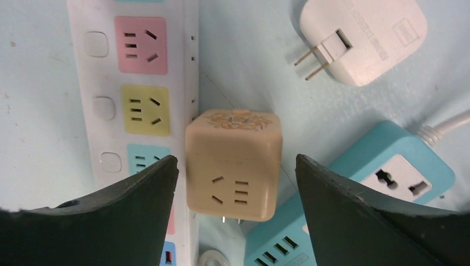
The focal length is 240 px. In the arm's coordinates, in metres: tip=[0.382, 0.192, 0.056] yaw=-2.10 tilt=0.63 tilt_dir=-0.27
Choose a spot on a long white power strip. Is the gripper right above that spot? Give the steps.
Long white power strip: at (141, 83)
Where the gripper would land: (236, 161)
Error right in the picture ≈ -0.065 m
Error up in the picture ≈ 0.046 m
Picture right, in the arm's axes = (cos(yaw), sin(yaw)) = (cos(-2.10), sin(-2.10)) = (-0.505, -0.863)
Picture up, in the arm's axes = (-sin(yaw), cos(yaw)) = (0.863, -0.505)
Move = error right × picture right + error up × picture up = -0.065 × (-0.505, -0.863) + 0.046 × (0.863, -0.505) = (0.073, 0.033) m
Goal = tip + move = (0.382, 0.192) + (0.073, 0.033) = (0.455, 0.225) m
Length of the move = √(0.073² + 0.033²) = 0.080 m
Lined up (within 0.02 m)? 0.080 ≥ 0.02, so no
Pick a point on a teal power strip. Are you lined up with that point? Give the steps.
Teal power strip: at (388, 177)
Where the gripper would land: (236, 161)
Error right in the picture ≈ 0.098 m
Error up in the picture ≈ -0.013 m
Picture right, in the arm's axes = (cos(yaw), sin(yaw)) = (cos(-2.10), sin(-2.10)) = (-0.505, -0.863)
Picture up, in the arm's axes = (-sin(yaw), cos(yaw)) = (0.863, -0.505)
Move = error right × picture right + error up × picture up = 0.098 × (-0.505, -0.863) + (-0.013) × (0.863, -0.505) = (-0.061, -0.078) m
Goal = tip + move = (0.382, 0.192) + (-0.061, -0.078) = (0.321, 0.114) m
Length of the move = √((-0.061)² + (-0.078)²) = 0.099 m
Lined up (within 0.02 m)? 0.099 ≥ 0.02, so no
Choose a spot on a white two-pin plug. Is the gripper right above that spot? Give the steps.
White two-pin plug: at (363, 36)
Where the gripper would land: (236, 161)
Error right in the picture ≈ 0.073 m
Error up in the picture ≈ 0.075 m
Picture right, in the arm's axes = (cos(yaw), sin(yaw)) = (cos(-2.10), sin(-2.10)) = (-0.505, -0.863)
Picture up, in the arm's axes = (-sin(yaw), cos(yaw)) = (0.863, -0.505)
Move = error right × picture right + error up × picture up = 0.073 × (-0.505, -0.863) + 0.075 × (0.863, -0.505) = (0.028, -0.101) m
Goal = tip + move = (0.382, 0.192) + (0.028, -0.101) = (0.410, 0.091) m
Length of the move = √(0.028² + (-0.101)²) = 0.105 m
Lined up (within 0.02 m)? 0.105 ≥ 0.02, so no
